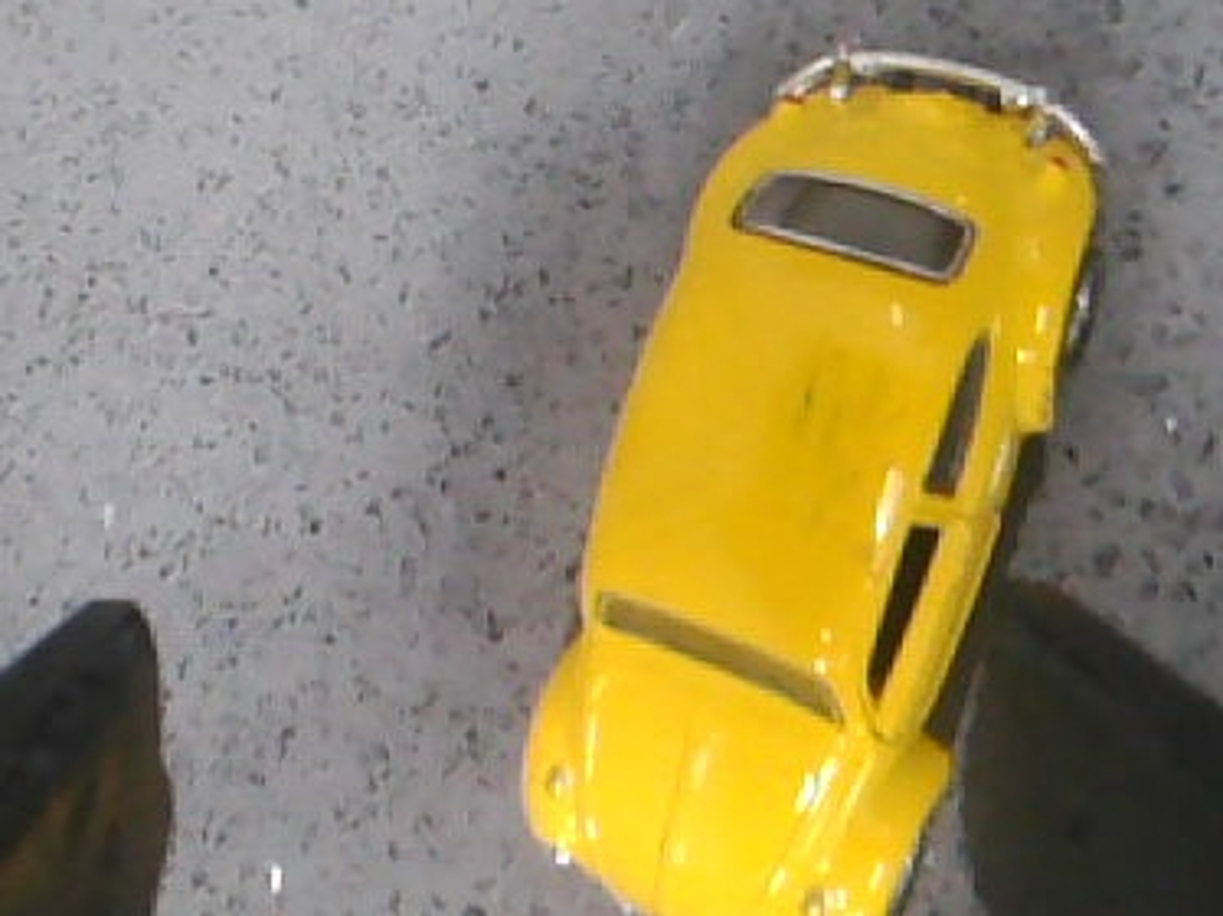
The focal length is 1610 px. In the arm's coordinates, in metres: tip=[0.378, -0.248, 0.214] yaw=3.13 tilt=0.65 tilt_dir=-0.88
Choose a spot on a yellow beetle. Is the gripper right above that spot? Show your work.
Yellow beetle: pixel (871, 318)
Going straight down, the gripper lands at: (797, 707)
Offset right in the image ≈ 0.010 m
Offset up in the image ≈ 0.042 m
Image right, in the arm's axes = (cos(yaw), sin(yaw)) = (cos(3.13), sin(3.13)) = (-1.000, 0.012)
Image up, in the arm's axes = (-sin(yaw), cos(yaw)) = (-0.012, -1.000)
Move = offset right × image right + offset up × image up = 0.010 × (-1.000, 0.012) + 0.042 × (-0.012, -1.000) = (-0.011, -0.042) m
New position = tip + move = (0.378, -0.248) + (-0.011, -0.042) = (0.367, -0.290) m
Distance to move = √((-0.011)² + (-0.042)²) = 0.043 m
Lined up (within 0.02 m)? 0.043 ≥ 0.02, so no
